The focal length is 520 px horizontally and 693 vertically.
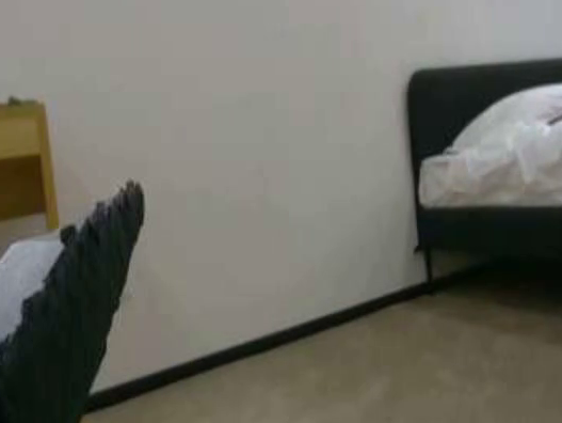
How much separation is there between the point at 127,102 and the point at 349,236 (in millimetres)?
1014

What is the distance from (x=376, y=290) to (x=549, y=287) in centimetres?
74.1

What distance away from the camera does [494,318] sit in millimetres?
1995

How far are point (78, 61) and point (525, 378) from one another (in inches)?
65.59

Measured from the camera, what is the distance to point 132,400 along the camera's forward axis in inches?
76.75

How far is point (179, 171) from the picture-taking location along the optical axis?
2.03 metres

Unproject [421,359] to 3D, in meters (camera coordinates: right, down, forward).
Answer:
(0.488, 0.379, 1.769)

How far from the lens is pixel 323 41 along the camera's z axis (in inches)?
89.40

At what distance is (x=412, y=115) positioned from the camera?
8.006 ft

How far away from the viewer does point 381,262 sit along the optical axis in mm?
2370

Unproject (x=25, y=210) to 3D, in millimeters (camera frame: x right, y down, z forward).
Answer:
(-832, -3, 1767)

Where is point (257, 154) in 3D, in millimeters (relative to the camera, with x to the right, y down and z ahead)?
(-89, -179, 2152)

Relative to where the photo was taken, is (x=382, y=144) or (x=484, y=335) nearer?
(x=484, y=335)

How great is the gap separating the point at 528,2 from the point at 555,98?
2.552ft

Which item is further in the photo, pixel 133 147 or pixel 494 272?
pixel 494 272

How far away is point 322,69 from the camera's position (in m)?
2.27

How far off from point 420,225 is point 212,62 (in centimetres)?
112.3

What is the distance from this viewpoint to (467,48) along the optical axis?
2.60m

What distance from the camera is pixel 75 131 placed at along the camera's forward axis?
1.89 meters

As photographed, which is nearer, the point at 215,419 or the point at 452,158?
the point at 215,419

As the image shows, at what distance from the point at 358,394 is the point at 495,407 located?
416 mm
